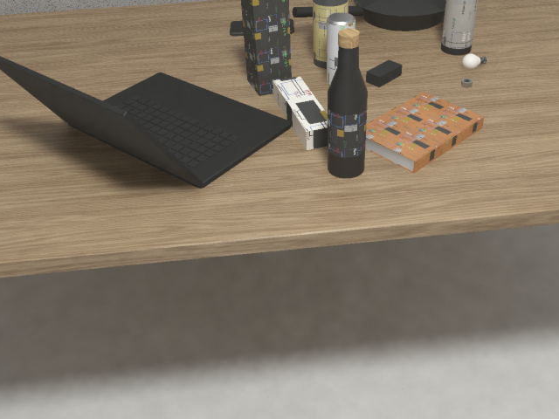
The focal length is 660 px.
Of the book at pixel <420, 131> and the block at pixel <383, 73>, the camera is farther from the block.
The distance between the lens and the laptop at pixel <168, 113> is 121 cm.
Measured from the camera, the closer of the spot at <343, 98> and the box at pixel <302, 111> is the spot at <343, 98>.
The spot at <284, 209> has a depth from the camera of 100 cm.
